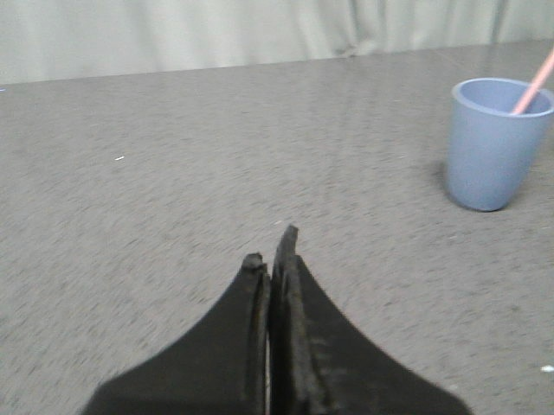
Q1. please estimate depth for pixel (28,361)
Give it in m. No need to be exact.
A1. 0.28

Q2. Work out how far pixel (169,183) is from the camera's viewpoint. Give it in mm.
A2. 448

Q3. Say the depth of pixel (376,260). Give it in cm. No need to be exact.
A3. 35

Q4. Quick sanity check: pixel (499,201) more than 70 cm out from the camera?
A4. nope

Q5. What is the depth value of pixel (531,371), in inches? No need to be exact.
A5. 10

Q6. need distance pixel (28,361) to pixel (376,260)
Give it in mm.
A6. 260

